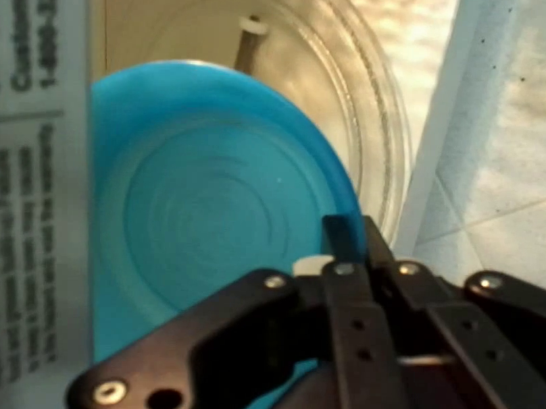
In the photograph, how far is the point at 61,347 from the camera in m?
0.104

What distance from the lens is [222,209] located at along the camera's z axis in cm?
18.2

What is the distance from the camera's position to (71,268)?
9.9cm

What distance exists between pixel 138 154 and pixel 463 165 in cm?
19.0

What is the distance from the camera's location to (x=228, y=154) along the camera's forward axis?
174 mm

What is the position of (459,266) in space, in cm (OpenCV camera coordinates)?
(11.1, 3.7, 30.1)

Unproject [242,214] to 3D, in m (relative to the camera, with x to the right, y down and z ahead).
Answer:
(-0.011, 0.004, 0.182)

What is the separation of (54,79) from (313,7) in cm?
20.2

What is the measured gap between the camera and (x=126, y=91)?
0.157 m

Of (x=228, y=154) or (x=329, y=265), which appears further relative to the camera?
(x=228, y=154)

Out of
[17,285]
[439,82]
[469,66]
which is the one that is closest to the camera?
[17,285]

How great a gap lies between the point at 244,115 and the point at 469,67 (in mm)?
161

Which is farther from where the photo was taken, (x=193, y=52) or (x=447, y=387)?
(x=193, y=52)

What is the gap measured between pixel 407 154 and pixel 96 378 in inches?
7.73

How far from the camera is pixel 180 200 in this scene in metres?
0.182

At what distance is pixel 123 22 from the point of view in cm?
35.3

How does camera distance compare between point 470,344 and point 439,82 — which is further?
point 439,82

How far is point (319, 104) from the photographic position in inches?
11.06

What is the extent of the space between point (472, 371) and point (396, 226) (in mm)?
181

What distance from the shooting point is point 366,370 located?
3.31 inches

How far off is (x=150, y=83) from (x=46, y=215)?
77 mm

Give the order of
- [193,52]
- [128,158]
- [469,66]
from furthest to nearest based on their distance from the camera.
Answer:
1. [193,52]
2. [469,66]
3. [128,158]

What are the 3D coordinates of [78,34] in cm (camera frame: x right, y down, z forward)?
(-3.3, -2.9, 8.3)
